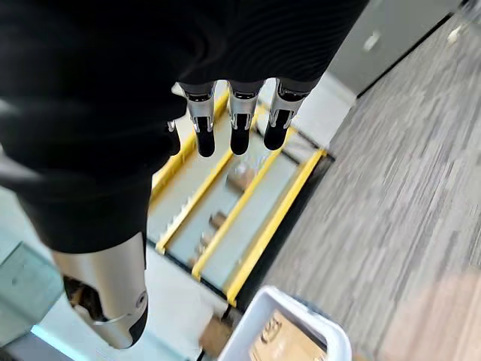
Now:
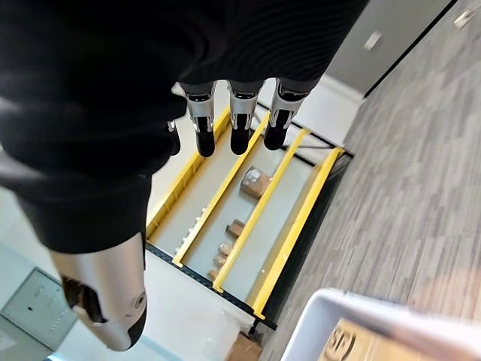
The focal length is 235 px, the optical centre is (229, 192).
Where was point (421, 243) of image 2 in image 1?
[368, 251]
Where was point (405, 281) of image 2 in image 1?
[350, 282]
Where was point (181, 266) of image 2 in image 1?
[163, 253]
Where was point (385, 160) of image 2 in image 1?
[359, 168]
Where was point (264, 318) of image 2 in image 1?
[235, 305]
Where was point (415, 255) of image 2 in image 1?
[362, 261]
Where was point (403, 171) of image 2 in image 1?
[370, 182]
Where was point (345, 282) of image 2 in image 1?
[305, 278]
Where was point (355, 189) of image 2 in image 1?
[330, 192]
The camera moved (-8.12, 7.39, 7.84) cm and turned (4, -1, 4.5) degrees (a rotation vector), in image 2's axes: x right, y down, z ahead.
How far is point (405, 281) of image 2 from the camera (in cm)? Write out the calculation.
In image 1: (350, 282)
Lens distortion: small
With the camera's turn undone = (350, 282) rotated by (-4, 1, -4.5) degrees = (366, 292)
Disparity in x = 366 - 405 = -39 px
Pixels from centre = 366 - 229 = 137 px
Depth = (focal length * move right - pixels from centre * move ahead) / disparity = (235 * (-8.12) - 137 * 7.84) / (-39) = (-1908.2 - 1074.08) / (-39) = -2982.28 / (-39) = 76.5 cm
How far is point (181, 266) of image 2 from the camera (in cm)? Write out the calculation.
In image 1: (163, 253)
Lens distortion: small
With the camera's turn undone = (163, 253) rotated by (-4, 1, -4.5) degrees = (172, 275)
Disparity in x = 172 - 181 = -9 px, too small to triangulate
Depth by eye ~ 173.1 cm
